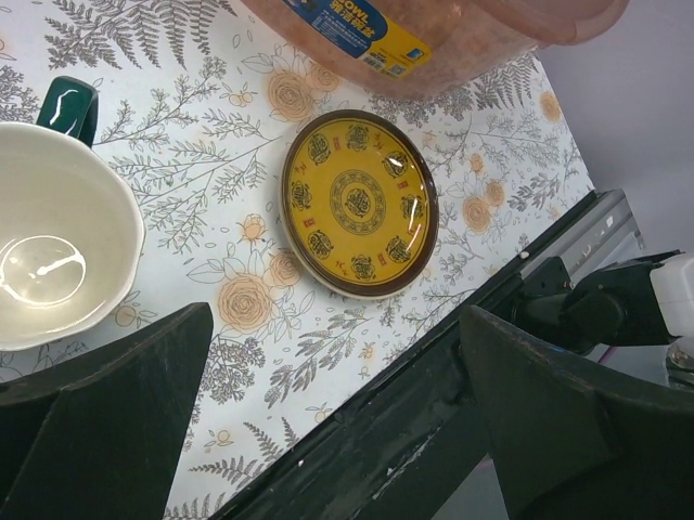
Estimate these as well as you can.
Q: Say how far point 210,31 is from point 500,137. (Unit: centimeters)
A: Estimated: 32.1 centimeters.
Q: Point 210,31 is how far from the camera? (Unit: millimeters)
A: It's about 318 millimeters away.
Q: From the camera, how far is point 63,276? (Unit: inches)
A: Roughly 9.4 inches.
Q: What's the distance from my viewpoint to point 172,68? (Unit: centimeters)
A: I'd say 29.9 centimeters.
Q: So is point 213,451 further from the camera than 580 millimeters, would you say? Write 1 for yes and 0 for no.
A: 0
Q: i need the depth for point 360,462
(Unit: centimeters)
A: Estimated at 33.4 centimeters.
